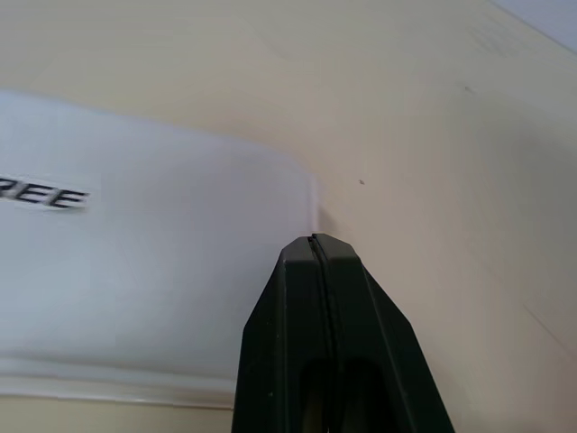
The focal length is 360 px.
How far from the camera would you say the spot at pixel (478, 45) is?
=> 335 mm.
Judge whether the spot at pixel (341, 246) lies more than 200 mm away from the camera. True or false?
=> False.
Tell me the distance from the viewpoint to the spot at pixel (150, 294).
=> 90 mm.
